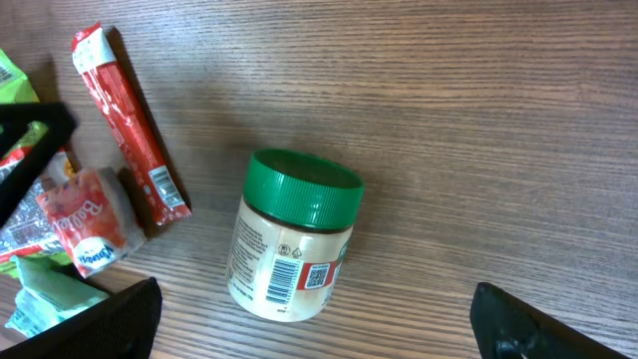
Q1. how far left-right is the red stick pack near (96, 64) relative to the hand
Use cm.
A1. Should be 16.0 cm left.

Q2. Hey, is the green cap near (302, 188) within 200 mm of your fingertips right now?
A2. Yes

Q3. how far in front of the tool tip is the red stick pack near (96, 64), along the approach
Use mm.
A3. 171 mm.

